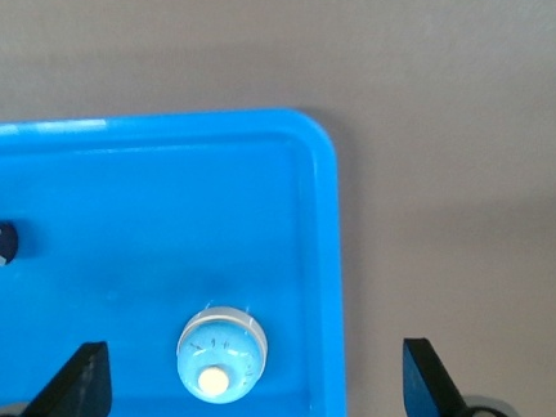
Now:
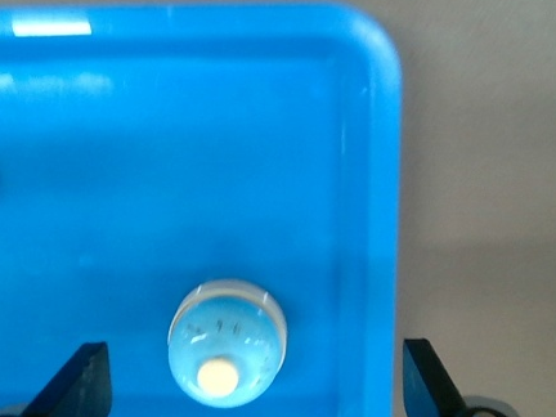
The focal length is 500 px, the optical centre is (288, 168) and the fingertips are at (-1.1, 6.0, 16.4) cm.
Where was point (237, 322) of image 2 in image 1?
[227, 340]
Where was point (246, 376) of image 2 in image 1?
[235, 379]
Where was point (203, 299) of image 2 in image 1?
[201, 323]
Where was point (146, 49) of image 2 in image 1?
[149, 141]
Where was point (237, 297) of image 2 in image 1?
[226, 321]
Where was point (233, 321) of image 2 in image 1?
[223, 339]
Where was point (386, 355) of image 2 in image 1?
[339, 360]
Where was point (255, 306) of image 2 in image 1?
[240, 327]
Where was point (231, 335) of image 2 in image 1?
[222, 349]
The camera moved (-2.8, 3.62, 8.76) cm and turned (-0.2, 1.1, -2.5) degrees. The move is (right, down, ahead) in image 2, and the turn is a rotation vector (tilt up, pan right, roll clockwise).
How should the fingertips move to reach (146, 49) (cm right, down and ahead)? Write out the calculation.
Match in image 1: (149, 141)
Lens distortion: small
With the camera's turn undone = (149, 141) rotated by (0.2, -1.1, 2.5) degrees = (140, 133)
Shift in y = 133 - 49 = 84 px
Pixels from centre = 133 - 168 = -35 px
Depth = (focal length · move down - pixels from centre · move ahead) / shift = (500 · 3.62 - (-35) · 8.76) / 84 = (1810 - (-306.6)) / 84 = 2116.6 / 84 = 25.2 cm
Right of the camera = (x - centre x) · depth / focal length = (146 - 288) · 25.2 / 500 = -7.2 cm
Down from the camera = (y - centre y) · depth / focal length = (49 - 168) · 25.2 / 500 = -6.0 cm
From the fingertips = (right, down, depth) - fingertips = (-7.2, -6.0, 25.2) - (-1.1, 6.0, 16.4) = (-6.1, -12.0, 8.8) cm
Would closing now pinch that exact spot? no
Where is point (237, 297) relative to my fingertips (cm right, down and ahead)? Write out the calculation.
Match in image 1: (226, 321)
Lens distortion: small
With the camera's turn undone = (226, 321) rotated by (0.2, -1.1, 2.5) degrees = (210, 316)
Shift in x = 210 - 237 = -27 px
Pixels from centre = 210 - 288 = -78 px
Depth = (focal length · move right - pixels from centre · move ahead) / shift = (500 · (-2.8) - (-78) · 8.76) / (-27) = (-1400 - (-683.28)) / (-27) = -716.72 / (-27) = 26.5 cm
Right of the camera = (x - centre x) · depth / focal length = (237 - 288) · 26.5 / 500 = -2.7 cm
Down from the camera = (y - centre y) · depth / focal length = (297 - 168) · 26.5 / 500 = 6.8 cm
From the fingertips = (right, down, depth) - fingertips = (-2.7, 6.8, 26.5) - (-1.1, 6.0, 16.4) = (-1.6, 0.8, 10.1) cm
Would closing now pinch that exact spot? no
